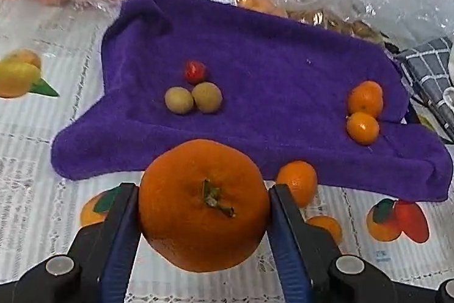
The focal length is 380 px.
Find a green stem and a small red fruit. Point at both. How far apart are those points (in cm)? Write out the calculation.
Green stem: at (211, 193), depth ~ 10.3 cm
Small red fruit: at (194, 72), depth ~ 36.0 cm
Difference across the image ~ 5.2 cm
Depth difference = 36.0 - 10.3 = 25.7 cm
Total distance = sqrt(difference across the image**2 + depth difference**2) = sqrt(5.2**2 + 25.7**2) = 26.2 cm
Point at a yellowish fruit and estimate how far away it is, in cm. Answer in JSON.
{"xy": [7, 78], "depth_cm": 31.6}
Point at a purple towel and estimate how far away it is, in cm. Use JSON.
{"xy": [286, 78], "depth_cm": 42.2}
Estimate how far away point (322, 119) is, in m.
0.386
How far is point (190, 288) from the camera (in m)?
0.232
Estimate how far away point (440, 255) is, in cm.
29.7
